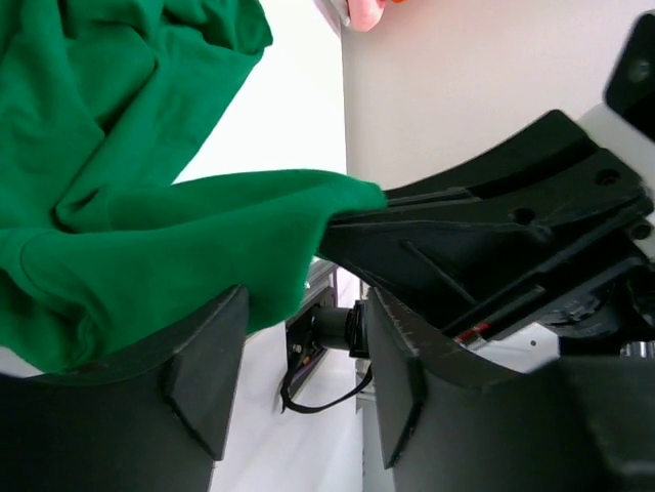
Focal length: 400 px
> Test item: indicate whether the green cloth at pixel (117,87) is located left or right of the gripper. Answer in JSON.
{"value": "left"}
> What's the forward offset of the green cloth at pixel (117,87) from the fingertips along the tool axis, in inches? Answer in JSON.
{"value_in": 6}
